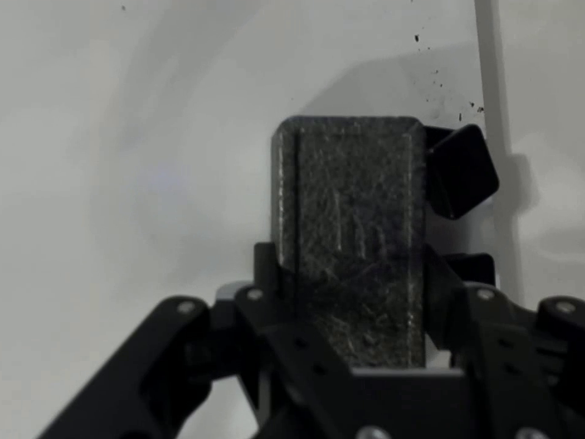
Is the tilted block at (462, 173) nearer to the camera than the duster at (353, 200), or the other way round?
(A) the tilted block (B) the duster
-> B
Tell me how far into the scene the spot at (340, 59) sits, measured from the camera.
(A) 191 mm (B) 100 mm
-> A
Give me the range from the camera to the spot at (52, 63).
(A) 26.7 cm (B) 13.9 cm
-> B
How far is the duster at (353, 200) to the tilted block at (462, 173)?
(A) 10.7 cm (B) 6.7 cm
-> B
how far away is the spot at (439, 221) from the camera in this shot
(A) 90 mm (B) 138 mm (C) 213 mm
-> C
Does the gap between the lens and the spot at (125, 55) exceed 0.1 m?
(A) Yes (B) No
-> A
